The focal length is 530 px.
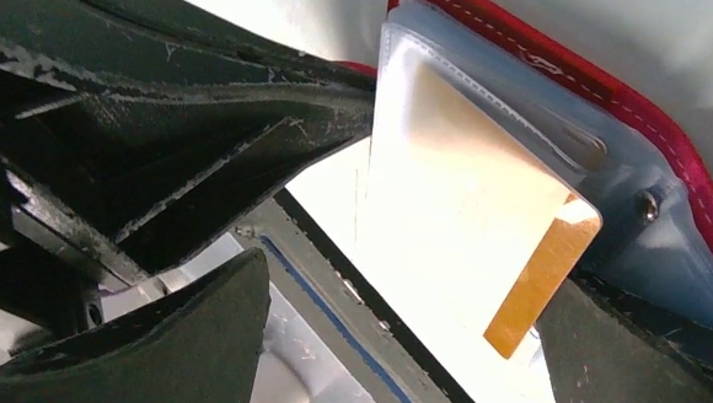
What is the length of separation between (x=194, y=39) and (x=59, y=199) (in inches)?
1.67

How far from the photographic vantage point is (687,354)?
71 millimetres

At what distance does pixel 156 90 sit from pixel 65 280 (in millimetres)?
57

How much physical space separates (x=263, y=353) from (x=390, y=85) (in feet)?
1.757

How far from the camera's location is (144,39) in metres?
0.105

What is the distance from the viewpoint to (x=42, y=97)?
95 mm

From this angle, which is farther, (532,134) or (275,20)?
(275,20)

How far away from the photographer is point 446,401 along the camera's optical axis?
11.03 inches

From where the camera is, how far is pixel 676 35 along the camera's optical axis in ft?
0.281

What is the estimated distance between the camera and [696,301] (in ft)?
0.334

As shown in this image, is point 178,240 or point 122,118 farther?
point 178,240

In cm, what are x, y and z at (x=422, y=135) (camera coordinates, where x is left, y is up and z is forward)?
(-1.6, 1.6, 12.8)

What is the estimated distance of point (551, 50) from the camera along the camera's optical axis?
0.104 metres

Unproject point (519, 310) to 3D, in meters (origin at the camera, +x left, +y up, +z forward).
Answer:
(-0.042, -0.028, 0.131)

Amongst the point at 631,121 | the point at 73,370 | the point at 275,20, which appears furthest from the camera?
the point at 275,20

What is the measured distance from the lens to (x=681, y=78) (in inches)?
3.52

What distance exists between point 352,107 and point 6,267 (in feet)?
0.283

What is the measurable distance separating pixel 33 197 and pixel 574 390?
0.114 m

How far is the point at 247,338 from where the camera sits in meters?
0.129

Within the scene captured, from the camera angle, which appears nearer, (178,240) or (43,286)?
(43,286)

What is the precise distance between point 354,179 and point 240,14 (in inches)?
2.95

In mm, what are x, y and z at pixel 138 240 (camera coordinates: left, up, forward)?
(56, -10, 141)

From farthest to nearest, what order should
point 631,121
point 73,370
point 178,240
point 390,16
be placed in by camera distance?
point 178,240, point 390,16, point 631,121, point 73,370
